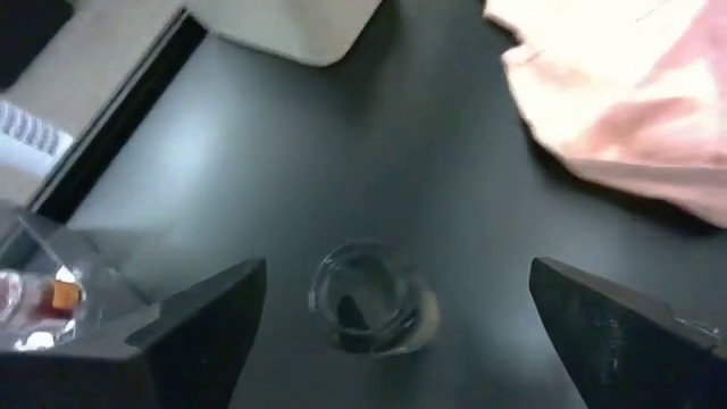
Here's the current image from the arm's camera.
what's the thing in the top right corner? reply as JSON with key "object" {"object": "crumpled pink cloth"}
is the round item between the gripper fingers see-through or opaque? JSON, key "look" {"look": "see-through"}
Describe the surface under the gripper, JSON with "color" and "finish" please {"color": "dark grey", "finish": "smooth, slightly shiny"}
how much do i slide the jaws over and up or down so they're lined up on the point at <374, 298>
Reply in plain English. Aligning the claw with the point at <374, 298> in the gripper's own frame takes 0.7 centimetres to the left and 2.4 centimetres down.
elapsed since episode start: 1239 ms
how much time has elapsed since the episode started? 1239 ms
